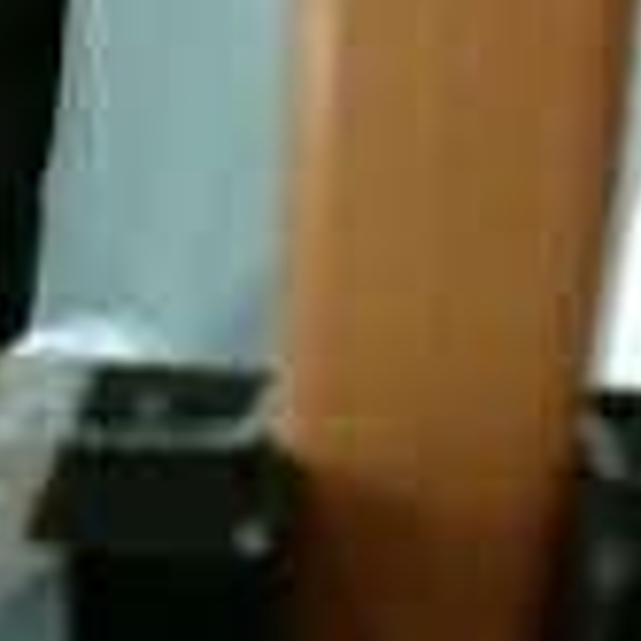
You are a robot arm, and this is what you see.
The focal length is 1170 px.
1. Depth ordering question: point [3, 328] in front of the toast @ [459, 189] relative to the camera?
No
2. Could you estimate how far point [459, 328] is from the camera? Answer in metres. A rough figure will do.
0.06 m
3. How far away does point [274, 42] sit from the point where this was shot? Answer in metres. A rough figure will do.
0.42 m
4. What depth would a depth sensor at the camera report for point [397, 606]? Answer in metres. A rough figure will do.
0.06 m
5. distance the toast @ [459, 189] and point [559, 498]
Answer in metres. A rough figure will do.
0.02 m
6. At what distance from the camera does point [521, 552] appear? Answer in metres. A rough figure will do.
0.06 m
